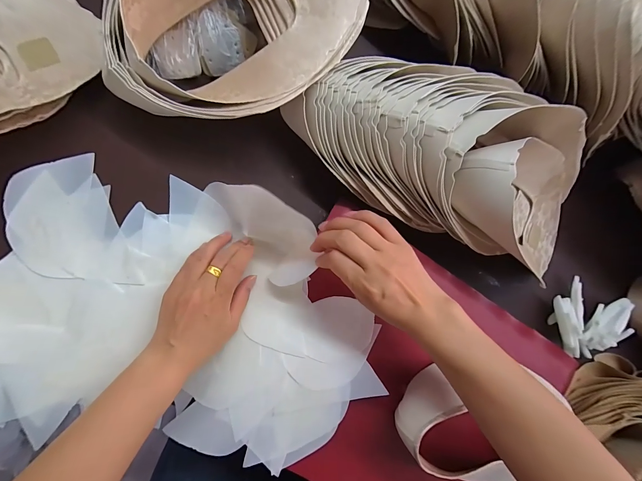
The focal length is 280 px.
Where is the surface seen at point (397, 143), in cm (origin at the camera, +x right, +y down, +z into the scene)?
(7.8, -9.8, 28.6)

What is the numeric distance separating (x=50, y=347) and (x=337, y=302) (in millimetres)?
301

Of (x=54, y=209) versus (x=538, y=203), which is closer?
(x=54, y=209)

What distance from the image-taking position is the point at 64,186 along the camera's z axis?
298 mm

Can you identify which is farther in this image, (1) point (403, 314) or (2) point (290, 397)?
(2) point (290, 397)

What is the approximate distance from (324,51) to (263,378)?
0.35m

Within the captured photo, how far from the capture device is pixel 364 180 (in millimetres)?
309

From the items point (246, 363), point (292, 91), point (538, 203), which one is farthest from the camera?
point (538, 203)

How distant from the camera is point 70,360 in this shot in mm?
293

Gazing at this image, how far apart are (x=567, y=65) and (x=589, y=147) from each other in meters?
0.12

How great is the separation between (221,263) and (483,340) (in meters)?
0.26

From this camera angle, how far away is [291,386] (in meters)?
0.31

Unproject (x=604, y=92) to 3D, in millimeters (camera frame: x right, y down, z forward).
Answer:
(315, -164, 313)

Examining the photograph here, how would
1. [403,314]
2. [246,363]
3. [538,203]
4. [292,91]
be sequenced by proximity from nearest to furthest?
1. [403,314]
2. [292,91]
3. [246,363]
4. [538,203]

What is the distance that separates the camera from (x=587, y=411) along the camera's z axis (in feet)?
1.30

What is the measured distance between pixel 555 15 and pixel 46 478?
0.63 metres

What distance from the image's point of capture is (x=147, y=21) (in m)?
0.27

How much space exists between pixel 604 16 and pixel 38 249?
24.49 inches

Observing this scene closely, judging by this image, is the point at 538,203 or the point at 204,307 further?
the point at 538,203

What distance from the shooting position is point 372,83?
0.29 meters

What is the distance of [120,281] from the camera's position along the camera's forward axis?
1.013ft

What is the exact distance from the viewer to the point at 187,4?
0.911 ft

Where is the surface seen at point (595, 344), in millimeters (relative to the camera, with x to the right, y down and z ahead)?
(382, 144, 392)
